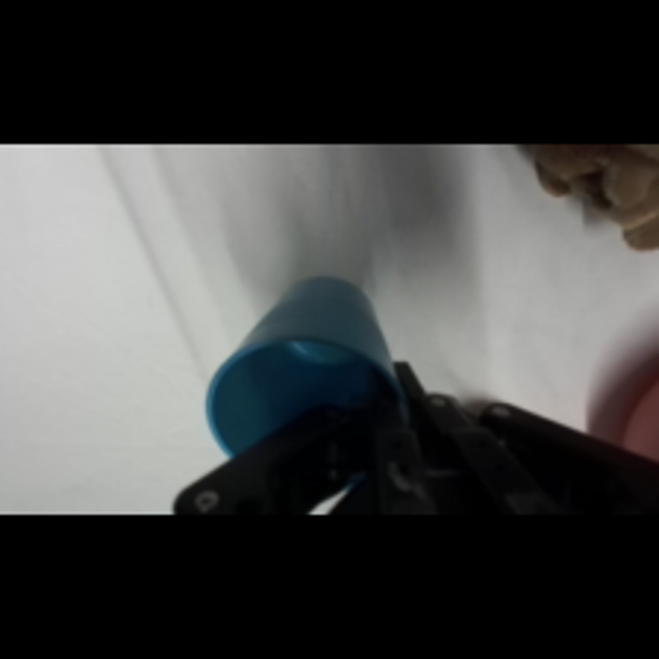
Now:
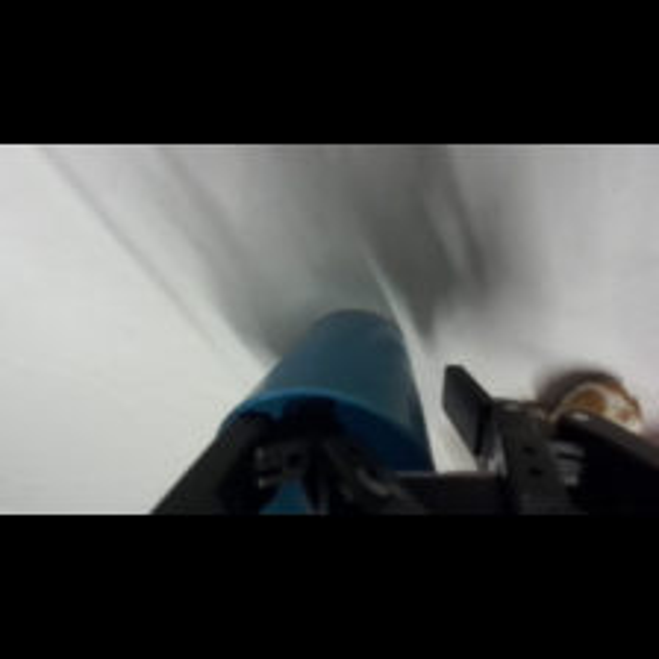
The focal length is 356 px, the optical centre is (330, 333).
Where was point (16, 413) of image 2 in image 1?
[11, 356]
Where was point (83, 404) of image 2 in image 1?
[81, 358]
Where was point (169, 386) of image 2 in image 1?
[165, 355]
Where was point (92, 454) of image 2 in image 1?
[64, 412]
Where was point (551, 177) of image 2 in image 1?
[473, 250]
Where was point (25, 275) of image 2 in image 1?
[87, 236]
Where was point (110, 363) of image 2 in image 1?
[123, 323]
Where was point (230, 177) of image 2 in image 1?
[271, 203]
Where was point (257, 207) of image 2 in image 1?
[283, 226]
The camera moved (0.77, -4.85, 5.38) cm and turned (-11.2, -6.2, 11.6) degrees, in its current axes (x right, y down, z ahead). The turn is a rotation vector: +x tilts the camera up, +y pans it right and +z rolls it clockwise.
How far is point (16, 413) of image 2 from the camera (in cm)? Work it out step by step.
In image 1: (11, 356)
Lens distortion: small
Corrected for the turn = (11, 356) rotated by (11.2, 6.2, -11.6) degrees = (80, 342)
Disparity in y = 342 - 413 = -71 px
Pixels from centre = 342 - 333 = 9 px
Depth = (focal length × move down - pixels from centre × move ahead) / disparity = (356 × (-4.85) - 9 × 5.38) / (-71) = (-1726.6 - 48.42) / (-71) = -1775.02 / (-71) = 25.0 cm
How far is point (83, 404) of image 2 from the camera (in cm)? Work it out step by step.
In image 1: (81, 358)
Lens distortion: small
Corrected for the turn = (81, 358) rotated by (11.2, 6.2, -11.6) degrees = (138, 332)
Disparity in y = 332 - 404 = -72 px
Pixels from centre = 332 - 333 = -1 px
Depth = (focal length × move down - pixels from centre × move ahead) / disparity = (356 × (-4.85) - (-1) × 5.38) / (-72) = (-1726.6 - (-5.38)) / (-72) = -1721.22 / (-72) = 23.9 cm
